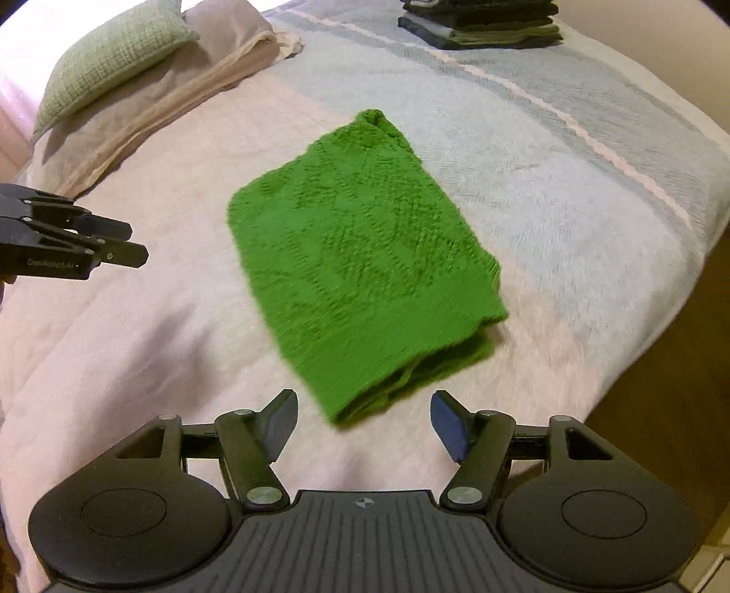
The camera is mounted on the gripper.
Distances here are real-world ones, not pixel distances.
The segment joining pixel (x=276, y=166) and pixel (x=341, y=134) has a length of fifteen centimetres.
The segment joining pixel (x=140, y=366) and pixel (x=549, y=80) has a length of eighty-seven centimetres.
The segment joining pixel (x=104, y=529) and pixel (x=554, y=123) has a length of sixty-four centimetres.
